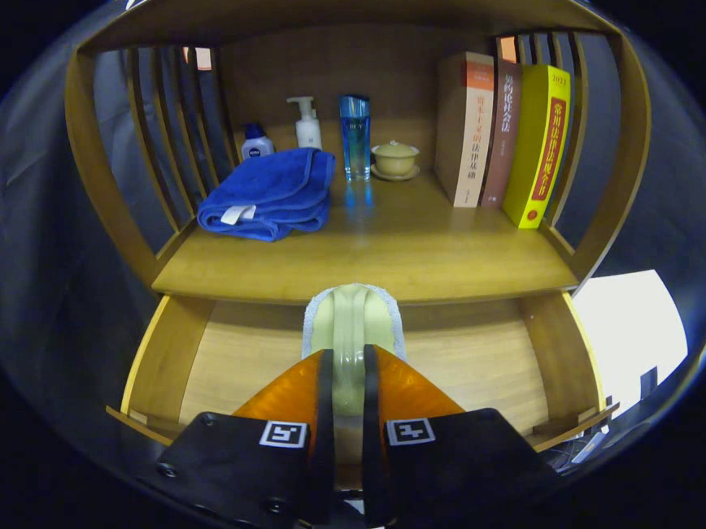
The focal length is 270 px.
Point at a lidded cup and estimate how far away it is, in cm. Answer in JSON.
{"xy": [396, 158], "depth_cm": 41.8}
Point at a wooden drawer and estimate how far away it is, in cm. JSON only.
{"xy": [164, 360], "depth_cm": 24.8}
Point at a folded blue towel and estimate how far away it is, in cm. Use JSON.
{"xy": [268, 191], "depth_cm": 33.1}
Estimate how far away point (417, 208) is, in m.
0.384
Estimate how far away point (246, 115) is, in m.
0.442
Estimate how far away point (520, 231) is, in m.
0.321
